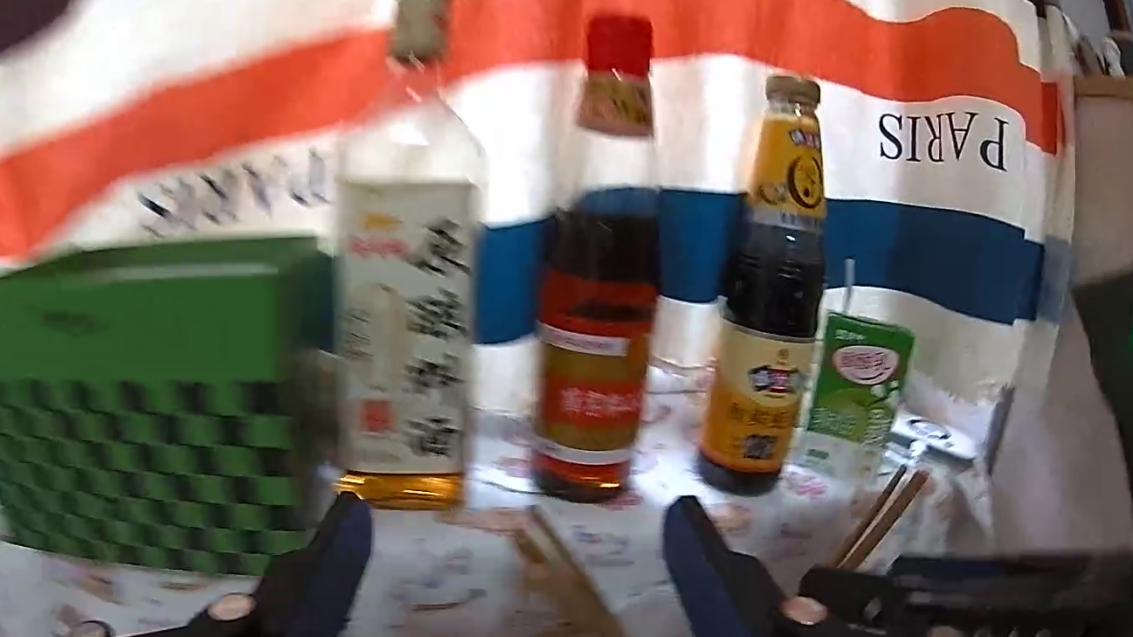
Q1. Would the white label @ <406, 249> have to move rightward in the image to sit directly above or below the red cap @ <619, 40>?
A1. yes

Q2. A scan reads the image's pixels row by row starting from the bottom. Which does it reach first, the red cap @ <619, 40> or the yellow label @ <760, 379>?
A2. the yellow label

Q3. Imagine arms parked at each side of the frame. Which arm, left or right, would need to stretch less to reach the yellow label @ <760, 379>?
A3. right

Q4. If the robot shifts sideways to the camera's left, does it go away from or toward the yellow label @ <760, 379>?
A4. away from

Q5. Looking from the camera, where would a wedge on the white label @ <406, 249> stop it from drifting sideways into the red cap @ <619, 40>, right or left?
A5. right

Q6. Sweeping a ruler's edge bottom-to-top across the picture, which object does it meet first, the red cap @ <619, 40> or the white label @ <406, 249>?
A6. the white label

